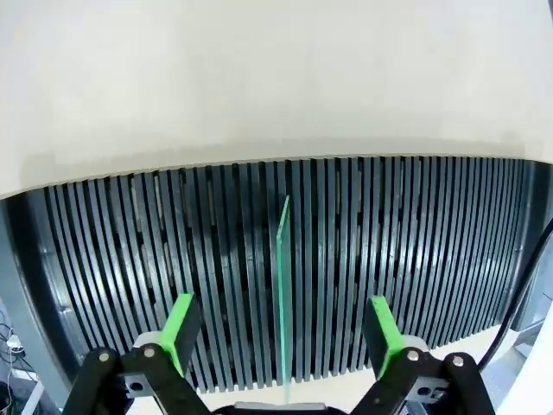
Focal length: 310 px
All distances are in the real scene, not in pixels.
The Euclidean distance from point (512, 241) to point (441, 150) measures 0.123 m.
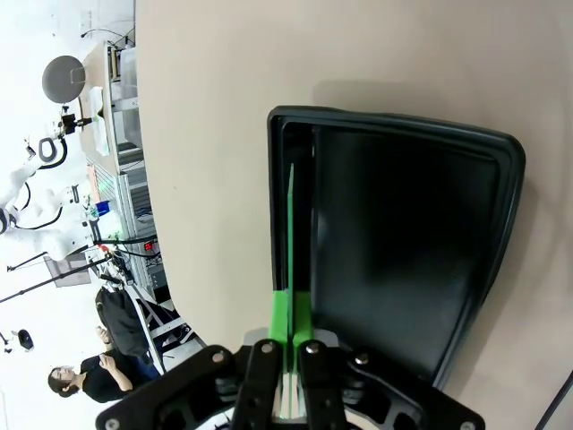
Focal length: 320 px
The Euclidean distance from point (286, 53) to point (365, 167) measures 0.096 m.
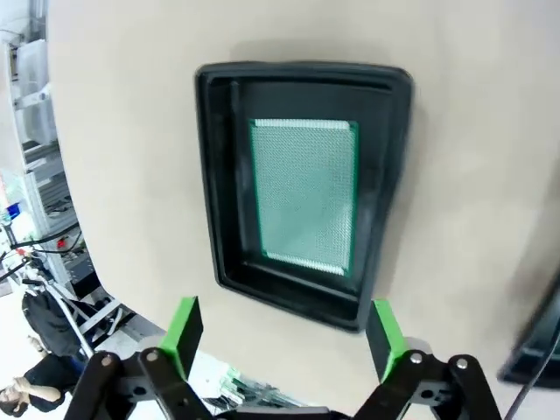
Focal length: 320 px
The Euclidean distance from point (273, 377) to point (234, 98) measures 0.335 m.
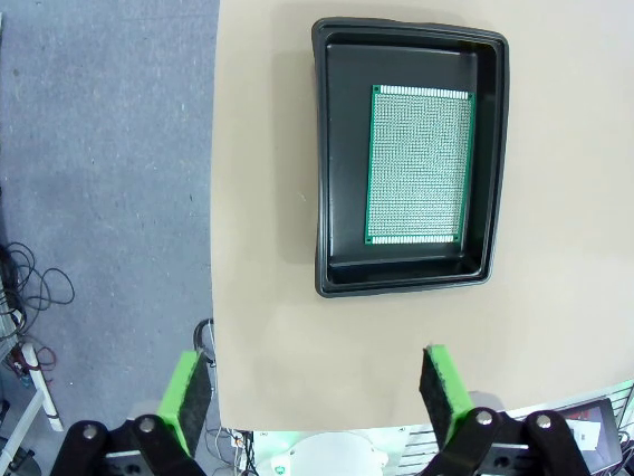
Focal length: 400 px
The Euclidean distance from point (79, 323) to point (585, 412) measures 1.567 m.
